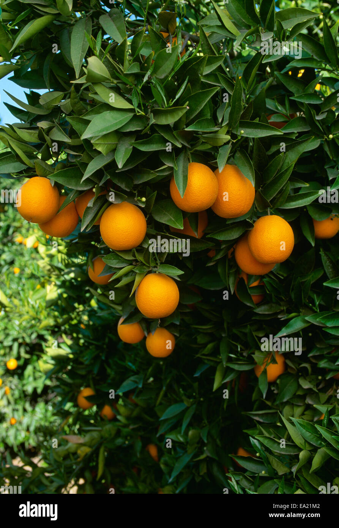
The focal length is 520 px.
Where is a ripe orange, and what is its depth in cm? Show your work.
Pixel: (233, 193)
Edge pixels: (232, 165), (233, 217)
Apparent size = sqrt((233 - 232)**2 + (217 - 165)**2) = 52 px
Physical size ~ 8.1 cm
Depth = focal length * physical size / apparent size = 520 * 8.1 / 52 = 81.0 cm
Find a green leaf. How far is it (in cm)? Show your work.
Pixel: (79, 43)
Edge pixels: (76, 78), (83, 17)
Apparent size = sqrt((83 - 76)**2 + (78 - 17)**2) = 61 px
Physical size ~ 9.3 cm
Depth = focal length * physical size / apparent size = 520 * 9.3 / 61 = 79.3 cm
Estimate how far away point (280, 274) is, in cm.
97.1
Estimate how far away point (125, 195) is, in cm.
82.2
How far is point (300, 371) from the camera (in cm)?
98.9
